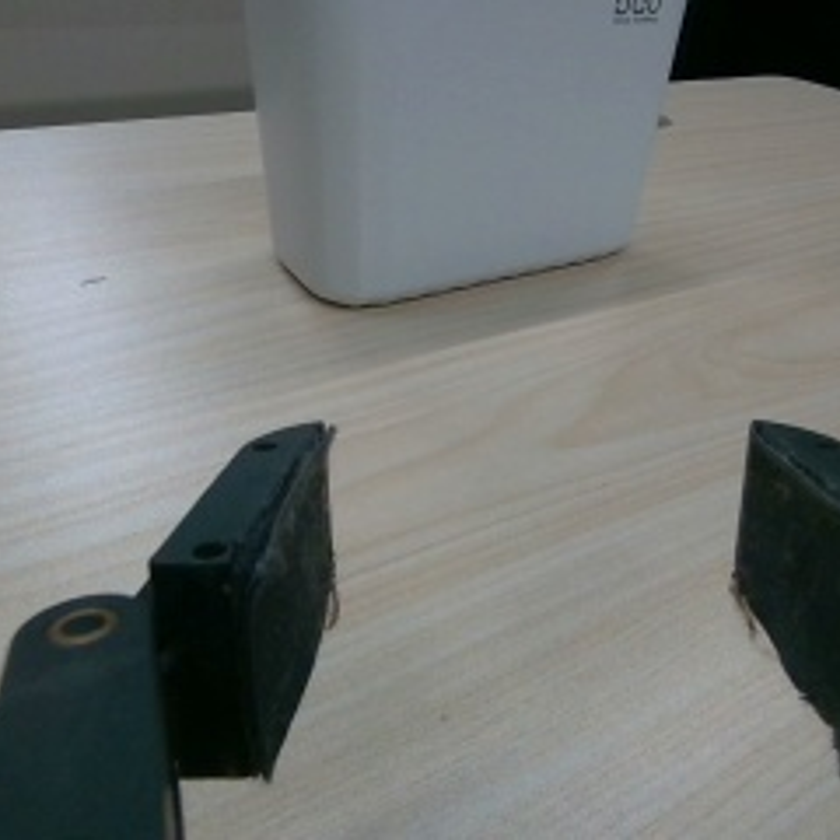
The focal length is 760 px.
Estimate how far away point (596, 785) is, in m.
0.131
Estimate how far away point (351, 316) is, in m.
0.258
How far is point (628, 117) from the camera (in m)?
0.272
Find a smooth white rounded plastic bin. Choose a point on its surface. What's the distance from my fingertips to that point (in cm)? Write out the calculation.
Where the fingertips would meet: at (540, 470), depth ≈ 11.4 cm
Smooth white rounded plastic bin: at (456, 113), depth ≈ 23.4 cm
Forward = object depth − fingertip depth = 23.4 − 11.4 = 12.0 cm
Right of the fingertips ≈ -1.6 cm
Down from the fingertips ≈ -10.2 cm
Straight-line distance = √(forward² + right² + down²) = √(12.0² + (-1.6)² + (-10.2)²) = 15.8 cm
